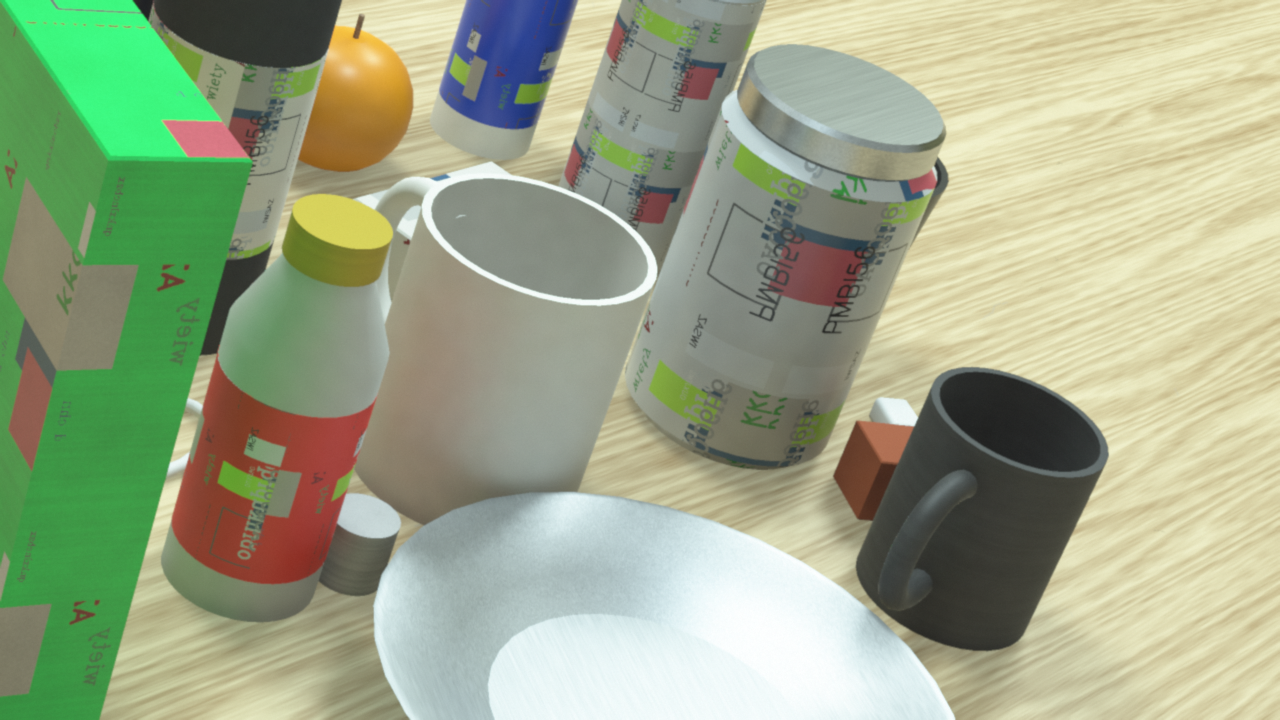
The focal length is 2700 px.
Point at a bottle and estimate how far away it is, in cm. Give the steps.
Position in the image: (283, 419)
Edge pixels: (228, 617), (348, 198)
Span in the image = √((348 − 228)² + (617 − 198)²) = 436 px
Physical span ≈ 13.6 cm
Distance = focal length × physical span / span in the image = 2700 × 13.6 / 436 = 84.2 cm
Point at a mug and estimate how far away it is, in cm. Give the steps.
Position in the image: (980, 508)
Edge pixels: (920, 635), (1037, 384)
Span in the image = √((1037 − 920)² + (635 − 384)²) = 277 px
Physical span ≈ 9.9 cm
Distance = focal length × physical span / span in the image = 2700 × 9.9 / 277 = 96.5 cm
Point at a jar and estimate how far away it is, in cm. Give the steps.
Position in the image: (784, 256)
Edge pixels: (704, 456), (862, 60)
Span in the image = √((862 − 704)² + (456 − 60)²) = 426 px
Physical span ≈ 15.5 cm
Distance = focal length × physical span / span in the image = 2700 × 15.5 / 426 = 98.2 cm
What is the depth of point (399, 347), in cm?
88.7
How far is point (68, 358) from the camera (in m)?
0.659
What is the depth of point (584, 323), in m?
0.865
